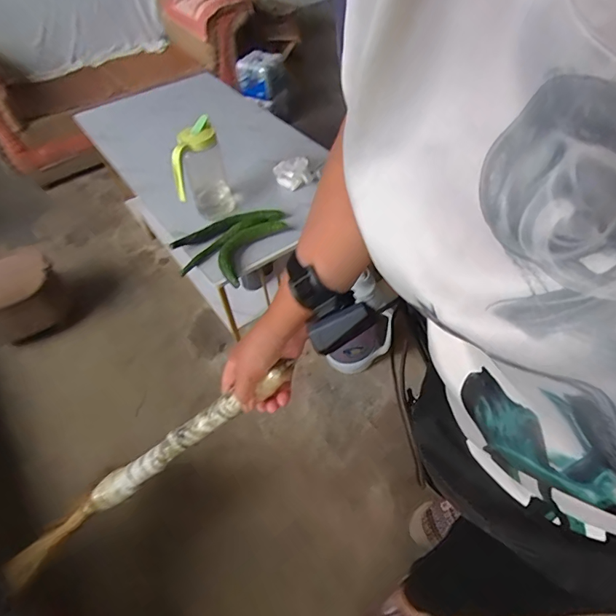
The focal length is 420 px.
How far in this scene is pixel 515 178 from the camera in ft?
0.542

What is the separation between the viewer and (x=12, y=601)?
0.844 m

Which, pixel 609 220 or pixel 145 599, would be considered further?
pixel 145 599

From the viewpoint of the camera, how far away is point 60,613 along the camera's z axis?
890mm

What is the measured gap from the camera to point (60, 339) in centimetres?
155.1

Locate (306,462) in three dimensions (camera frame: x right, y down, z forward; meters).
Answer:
(-0.005, 0.447, 1.222)

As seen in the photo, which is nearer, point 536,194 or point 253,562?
point 536,194

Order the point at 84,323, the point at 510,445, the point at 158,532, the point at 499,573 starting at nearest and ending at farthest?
the point at 510,445
the point at 499,573
the point at 158,532
the point at 84,323

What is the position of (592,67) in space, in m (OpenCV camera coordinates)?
(0.082, -0.070, 0.122)

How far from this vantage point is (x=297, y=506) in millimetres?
1158

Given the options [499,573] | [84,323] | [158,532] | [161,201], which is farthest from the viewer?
[84,323]

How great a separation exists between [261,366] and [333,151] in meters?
0.235

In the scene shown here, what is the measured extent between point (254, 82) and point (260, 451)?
2.051m

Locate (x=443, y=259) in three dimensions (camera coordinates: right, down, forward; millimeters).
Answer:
(64, -23, 200)

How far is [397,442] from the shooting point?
1252 millimetres

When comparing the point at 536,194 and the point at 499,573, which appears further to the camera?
the point at 499,573

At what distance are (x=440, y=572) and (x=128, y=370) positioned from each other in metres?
1.130

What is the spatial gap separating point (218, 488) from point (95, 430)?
51.5cm

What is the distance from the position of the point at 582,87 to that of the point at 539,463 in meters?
0.184

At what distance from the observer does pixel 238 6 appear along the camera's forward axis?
2379 mm

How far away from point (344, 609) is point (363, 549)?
0.141 metres

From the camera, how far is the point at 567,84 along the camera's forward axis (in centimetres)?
13.2

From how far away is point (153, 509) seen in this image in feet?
3.489
